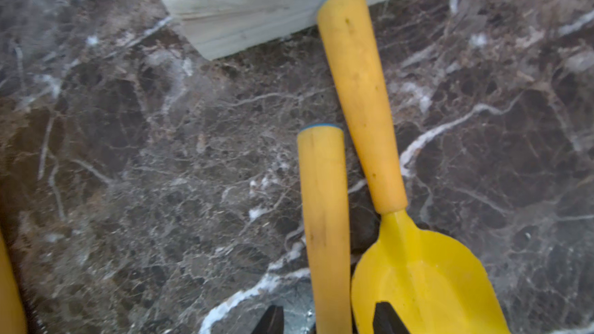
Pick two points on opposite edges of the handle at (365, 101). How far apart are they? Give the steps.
Physical size ≈ 2.4 cm
Edges: (342, 107), (387, 97)
Apparent size = sqrt((387 - 342)^2 + (107 - 97)^2) = 46 px
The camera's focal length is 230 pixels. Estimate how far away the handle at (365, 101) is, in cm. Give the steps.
Depth = focal length * physical size / apparent size = 230 * 2.4 / 46 = 12.0 cm
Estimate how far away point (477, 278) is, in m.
0.11
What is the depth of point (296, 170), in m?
0.14
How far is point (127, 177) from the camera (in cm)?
15.5
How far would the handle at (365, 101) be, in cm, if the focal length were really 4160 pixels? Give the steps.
Depth = focal length * physical size / apparent size = 4160 * 2.4 / 46 = 217.0 cm
